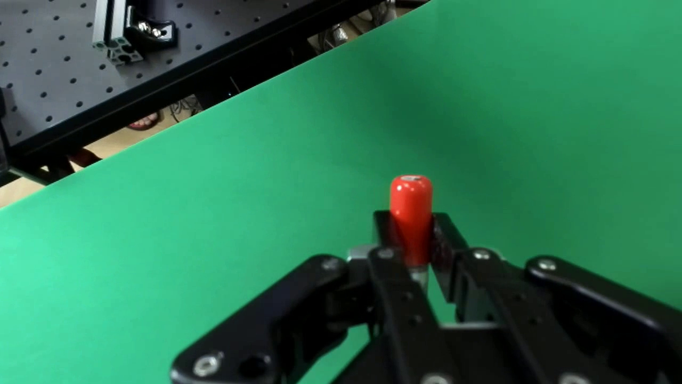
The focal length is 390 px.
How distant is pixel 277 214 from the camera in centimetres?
30.0

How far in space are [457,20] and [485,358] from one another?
12.64 inches

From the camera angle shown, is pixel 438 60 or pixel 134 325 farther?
pixel 438 60

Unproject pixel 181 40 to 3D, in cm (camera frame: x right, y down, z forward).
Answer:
(-15.3, -14.5, 37.0)

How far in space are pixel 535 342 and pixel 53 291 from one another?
0.348 m

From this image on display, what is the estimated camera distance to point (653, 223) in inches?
10.29

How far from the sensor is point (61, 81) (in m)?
0.370

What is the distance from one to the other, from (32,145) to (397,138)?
329 mm

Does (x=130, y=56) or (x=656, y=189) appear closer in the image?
(x=656, y=189)

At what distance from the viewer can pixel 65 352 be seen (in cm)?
28.5

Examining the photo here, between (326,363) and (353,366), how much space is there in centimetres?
19.1

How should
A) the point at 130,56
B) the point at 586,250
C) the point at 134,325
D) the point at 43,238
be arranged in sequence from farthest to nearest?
the point at 130,56 → the point at 43,238 → the point at 134,325 → the point at 586,250

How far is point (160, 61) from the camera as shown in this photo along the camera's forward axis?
1.193ft

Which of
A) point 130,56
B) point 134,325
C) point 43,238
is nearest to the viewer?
point 134,325

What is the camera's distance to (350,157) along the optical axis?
1.010 feet

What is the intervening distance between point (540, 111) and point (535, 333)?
259 millimetres

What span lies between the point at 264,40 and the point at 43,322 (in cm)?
29.7

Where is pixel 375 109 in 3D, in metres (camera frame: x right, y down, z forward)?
(0.026, -0.069, 0.320)

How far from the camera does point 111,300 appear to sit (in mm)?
294

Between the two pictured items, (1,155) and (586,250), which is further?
(1,155)

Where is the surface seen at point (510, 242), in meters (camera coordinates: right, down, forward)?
(0.115, 0.033, 0.270)

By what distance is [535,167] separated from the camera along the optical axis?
285 mm

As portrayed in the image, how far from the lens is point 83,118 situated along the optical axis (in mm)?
357
